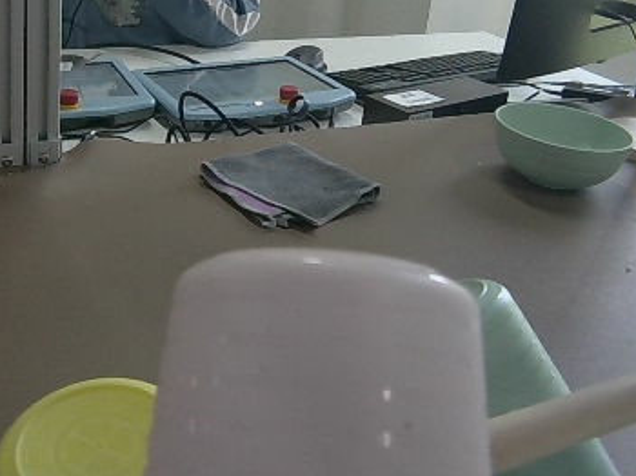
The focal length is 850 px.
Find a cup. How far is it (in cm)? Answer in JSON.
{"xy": [320, 422], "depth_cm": 12.3}
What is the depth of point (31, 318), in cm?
55.1
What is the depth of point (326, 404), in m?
0.124
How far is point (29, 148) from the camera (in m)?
0.757
